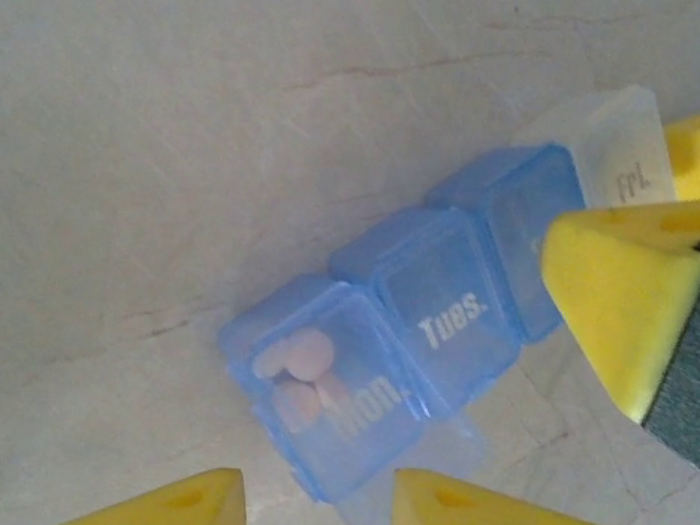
between pixel (495, 112) and pixel (90, 69) which is further from camera
pixel (495, 112)
What's the camera depth reading for pixel (139, 198)? In metres, please. Leave out the unit.
0.109
Please report the distance between the lens and pixel (51, 516). In metres, please. Leave out the unit.
0.109
Could you tell me how far apart pixel (165, 186) and pixel (51, 516) really are? In metres, please. Leave out the unit.
0.068
dist pixel (90, 69) to pixel (554, 148)? In metres, please. Leave out the unit.
0.094
In this picture, how far from the camera is pixel (554, 148)? In metres, please. Leave out the unit.
0.128
Quick one: depth of pixel (165, 186)? In metres, please. Leave out the unit.
0.111
distance from camera to pixel (190, 278)? In metres, please. Leave out the unit.
0.116
